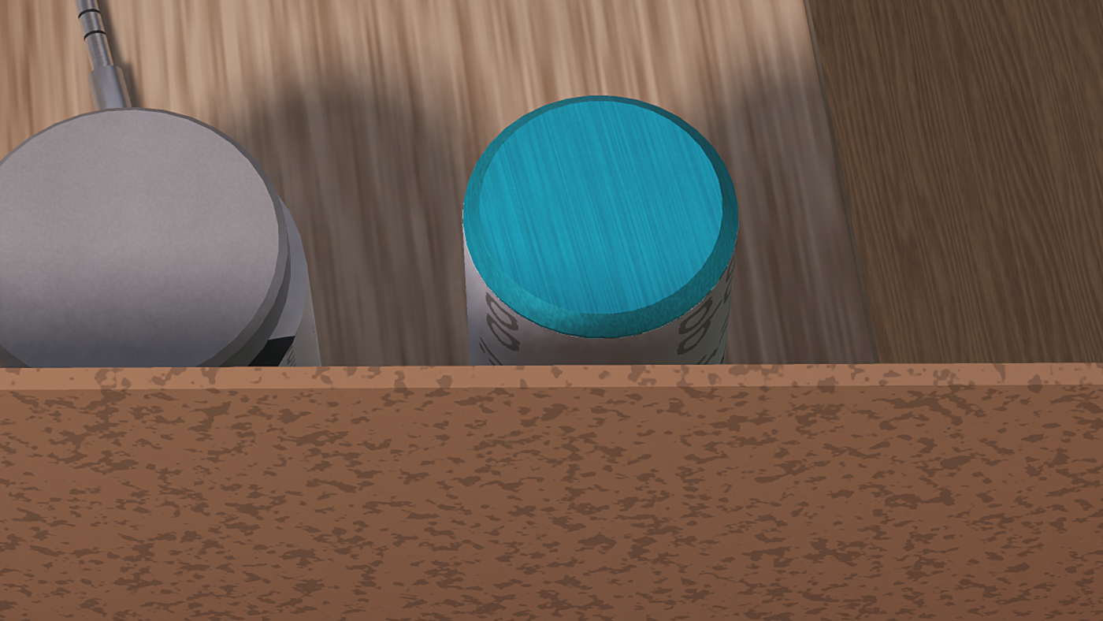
lens-to-can at (599,239) distance: 30.3 inches
the plug at (101,60) z distance from camera: 36.5 inches
dist the can at (599,239) to the plug at (101,60): 8.5 inches
distant one of pixel (313,345), pixel (80,381): pixel (313,345)
